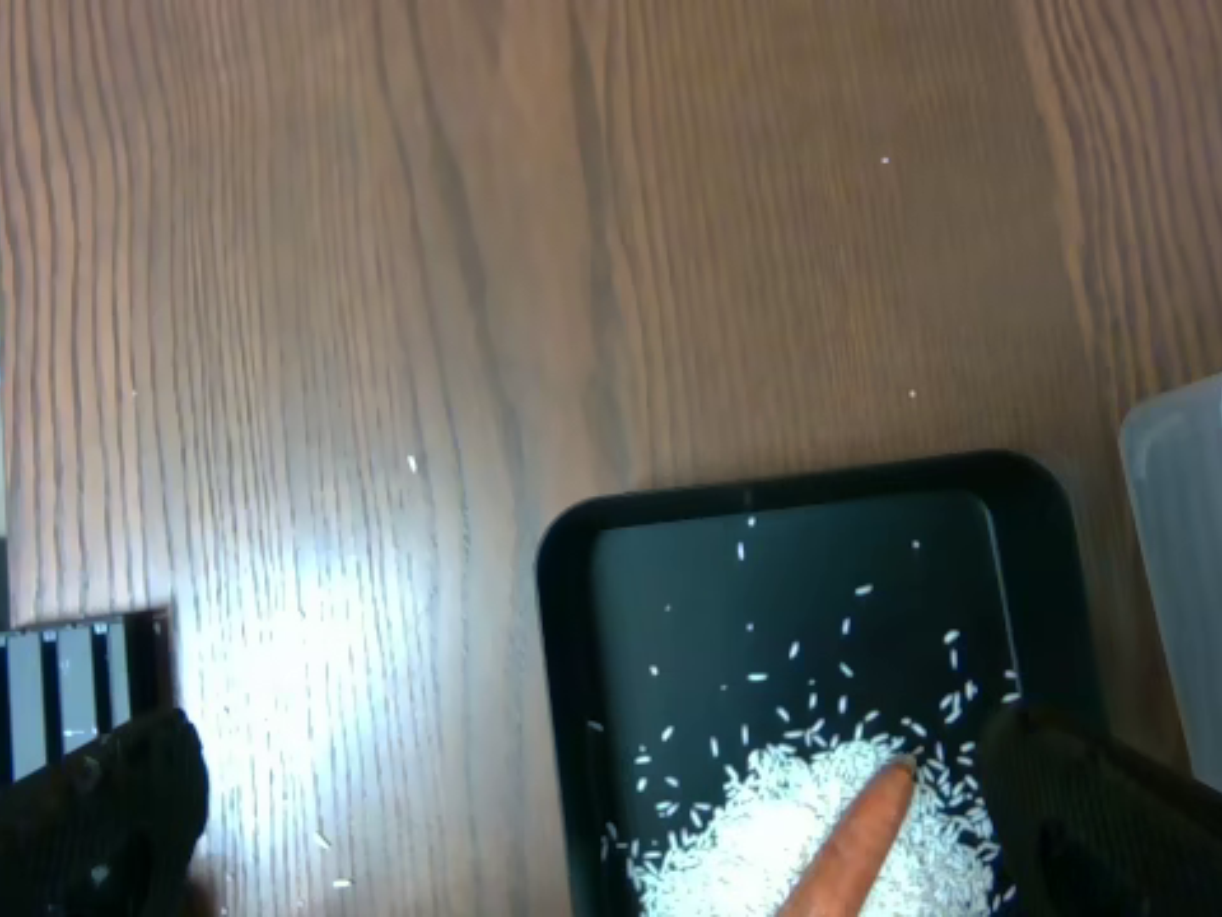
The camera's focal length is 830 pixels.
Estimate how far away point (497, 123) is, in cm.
34.8
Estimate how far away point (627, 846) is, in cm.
31.3
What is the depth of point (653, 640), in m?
0.321
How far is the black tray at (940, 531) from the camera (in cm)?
29.1
